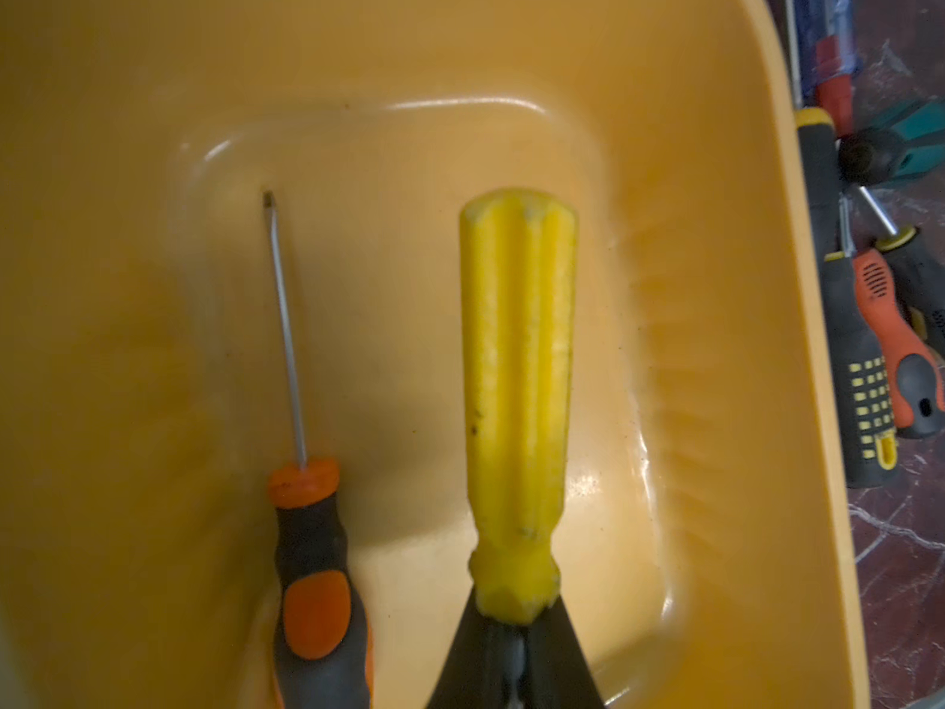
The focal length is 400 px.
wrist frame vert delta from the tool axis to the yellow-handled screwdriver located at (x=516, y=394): 56mm up
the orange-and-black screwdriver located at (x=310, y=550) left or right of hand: left
